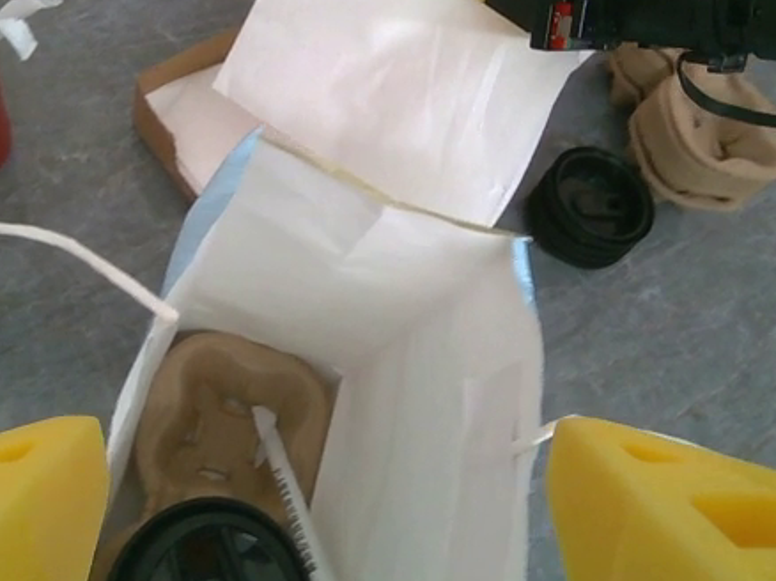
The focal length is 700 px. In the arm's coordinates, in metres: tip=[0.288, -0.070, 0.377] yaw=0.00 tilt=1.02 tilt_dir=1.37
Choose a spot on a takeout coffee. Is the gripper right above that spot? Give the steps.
Takeout coffee: at (202, 567)
Spot straight below the gripper: (164, 551)
Error right in the image ~ 0.017 m
Error up in the image ~ -0.006 m
Image right, in the arm's axes = (cos(yaw), sin(yaw)) = (cos(0.00), sin(0.00)) = (1.000, 0.000)
Image up, in the arm's axes = (-sin(yaw), cos(yaw)) = (0.000, 1.000)
Move = error right * image right + error up * image up = 0.017 * (1.000, 0.000) + (-0.006) * (0.000, 1.000) = (0.017, -0.006) m
Goal = tip + move = (0.288, -0.070) + (0.017, -0.006) = (0.305, -0.076) m
Length of the move = sqrt(0.017**2 + (-0.006)**2) = 0.018 m
Lined up (within 0.02 m)? 0.018 < 0.02, so yes
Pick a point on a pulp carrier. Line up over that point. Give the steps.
Pulp carrier: at (224, 410)
Spot straight below the gripper: (164, 551)
Error right in the image ~ 0.041 m
Error up in the image ~ 0.090 m
Image right, in the arm's axes = (cos(yaw), sin(yaw)) = (cos(0.00), sin(0.00)) = (1.000, 0.000)
Image up, in the arm's axes = (-sin(yaw), cos(yaw)) = (0.000, 1.000)
Move = error right * image right + error up * image up = 0.041 * (1.000, 0.000) + 0.090 * (0.000, 1.000) = (0.041, 0.090) m
Goal = tip + move = (0.288, -0.070) + (0.041, 0.090) = (0.329, 0.020) m
Length of the move = sqrt(0.041**2 + 0.090**2) = 0.099 m
Lined up to begin with (within 0.02 m)? 0.099 >= 0.02, so no
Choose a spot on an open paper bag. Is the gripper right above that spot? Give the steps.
Open paper bag: at (415, 296)
Spot straight below the gripper: (164, 551)
Error right in the image ~ 0.092 m
Error up in the image ~ 0.098 m
Image right, in the arm's axes = (cos(yaw), sin(yaw)) = (cos(0.00), sin(0.00)) = (1.000, 0.000)
Image up, in the arm's axes = (-sin(yaw), cos(yaw)) = (0.000, 1.000)
Move = error right * image right + error up * image up = 0.092 * (1.000, 0.000) + 0.098 * (0.000, 1.000) = (0.092, 0.098) m
Goal = tip + move = (0.288, -0.070) + (0.092, 0.098) = (0.380, 0.028) m
Length of the move = sqrt(0.092**2 + 0.098**2) = 0.134 m
Lined up (within 0.02 m)? 0.134 >= 0.02, so no
